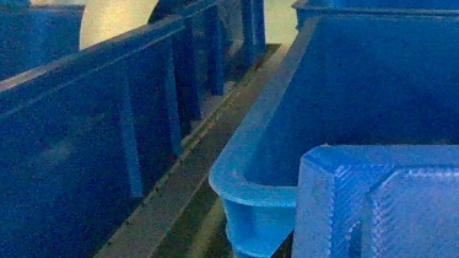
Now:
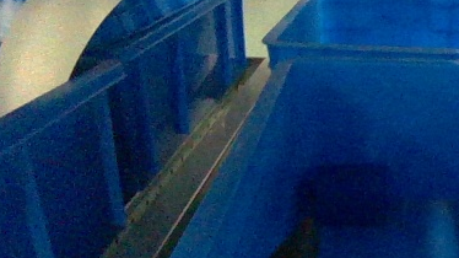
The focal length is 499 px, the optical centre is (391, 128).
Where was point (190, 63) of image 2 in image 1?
[225, 36]
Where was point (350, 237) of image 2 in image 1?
hidden
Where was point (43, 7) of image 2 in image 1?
out of view
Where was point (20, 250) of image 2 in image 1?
[118, 145]
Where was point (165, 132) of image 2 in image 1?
[205, 90]
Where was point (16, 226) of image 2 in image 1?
[116, 126]
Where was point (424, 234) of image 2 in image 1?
hidden
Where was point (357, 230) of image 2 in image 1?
hidden
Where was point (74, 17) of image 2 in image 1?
out of view
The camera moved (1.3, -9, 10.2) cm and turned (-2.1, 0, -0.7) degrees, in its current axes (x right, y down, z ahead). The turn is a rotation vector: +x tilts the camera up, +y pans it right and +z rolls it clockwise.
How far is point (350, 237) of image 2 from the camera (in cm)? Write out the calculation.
Same point in image 1: hidden, so can't triangulate
Estimated depth ≈ 49.1 cm
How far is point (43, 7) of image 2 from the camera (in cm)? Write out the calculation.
Same point in image 1: out of view, so can't triangulate
Estimated depth ≈ 43.2 cm
